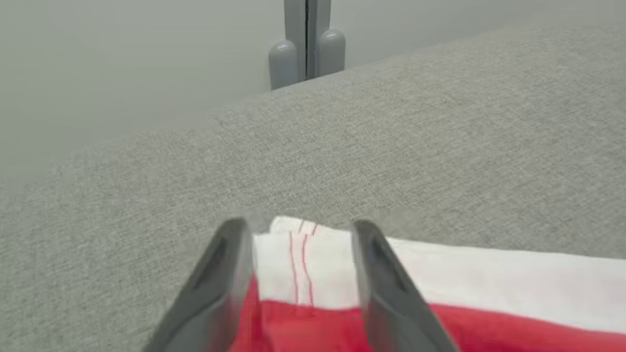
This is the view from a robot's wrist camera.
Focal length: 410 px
The depth of point (x=539, y=213) is 6.7 inches.
The depth of point (x=544, y=286) is 5.7 inches.
The depth of point (x=597, y=134) is 8.1 inches.
The depth of point (x=558, y=212) is 6.7 inches.
The depth of point (x=458, y=107) is 8.9 inches.
The depth of point (x=383, y=83) is 9.9 inches.
